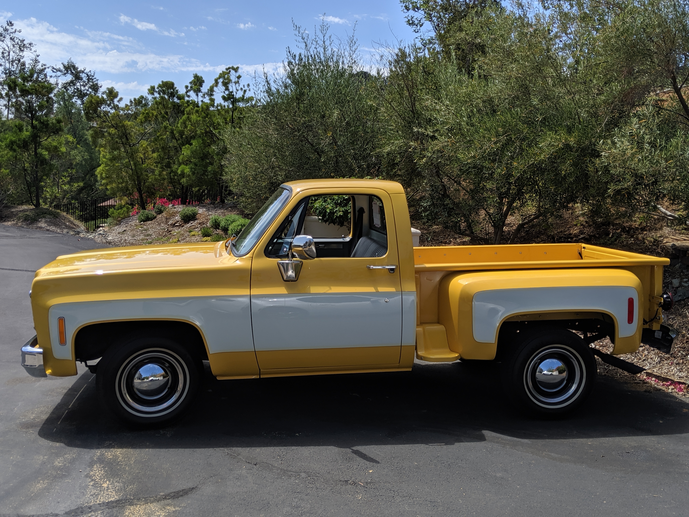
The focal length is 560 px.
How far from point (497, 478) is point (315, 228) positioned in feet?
22.4

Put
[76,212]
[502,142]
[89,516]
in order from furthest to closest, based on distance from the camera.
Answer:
1. [76,212]
2. [502,142]
3. [89,516]

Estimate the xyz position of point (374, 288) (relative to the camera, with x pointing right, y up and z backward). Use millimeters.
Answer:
(251, -252, -4668)

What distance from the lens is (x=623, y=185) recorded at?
733 cm

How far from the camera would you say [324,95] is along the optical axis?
13984 millimetres

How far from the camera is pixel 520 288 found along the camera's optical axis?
15.6 feet

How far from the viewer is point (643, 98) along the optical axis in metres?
7.85

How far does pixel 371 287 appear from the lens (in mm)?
4672

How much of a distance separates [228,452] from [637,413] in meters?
3.76

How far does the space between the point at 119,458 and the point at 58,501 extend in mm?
592

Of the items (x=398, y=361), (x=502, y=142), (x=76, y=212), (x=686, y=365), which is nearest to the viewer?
(x=398, y=361)

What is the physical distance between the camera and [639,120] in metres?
7.60

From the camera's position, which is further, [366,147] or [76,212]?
[76,212]

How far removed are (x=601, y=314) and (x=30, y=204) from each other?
2719 centimetres

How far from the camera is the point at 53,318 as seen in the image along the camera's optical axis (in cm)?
441

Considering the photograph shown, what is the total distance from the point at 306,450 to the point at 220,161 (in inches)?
772

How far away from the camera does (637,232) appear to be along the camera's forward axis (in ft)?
31.9

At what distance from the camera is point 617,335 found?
16.1ft

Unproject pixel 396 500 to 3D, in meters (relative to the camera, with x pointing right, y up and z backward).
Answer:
(0.35, -1.61, -3.72)

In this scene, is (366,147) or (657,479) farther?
(366,147)

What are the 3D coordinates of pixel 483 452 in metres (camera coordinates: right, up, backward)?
(1.09, -1.53, -4.41)

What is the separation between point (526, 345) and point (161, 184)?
878 inches

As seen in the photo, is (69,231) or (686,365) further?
(69,231)
